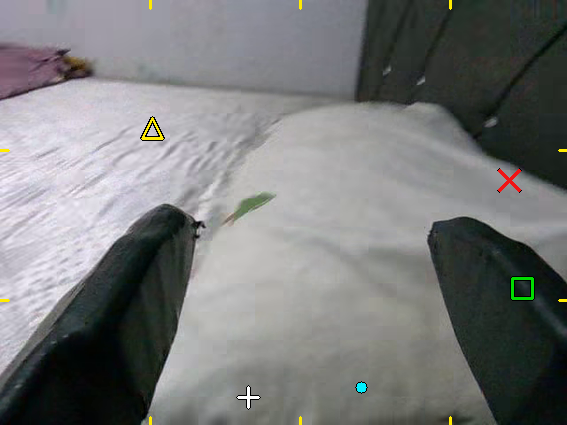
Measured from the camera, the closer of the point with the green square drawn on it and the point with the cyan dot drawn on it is the point with the green square drawn on it.
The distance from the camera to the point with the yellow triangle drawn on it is 901 mm.
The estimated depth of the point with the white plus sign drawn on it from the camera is 208 mm.
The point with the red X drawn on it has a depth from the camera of 284 mm.
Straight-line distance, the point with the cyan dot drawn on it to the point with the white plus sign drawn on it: 65 mm.
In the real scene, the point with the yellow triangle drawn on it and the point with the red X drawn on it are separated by 820 mm, point to point.
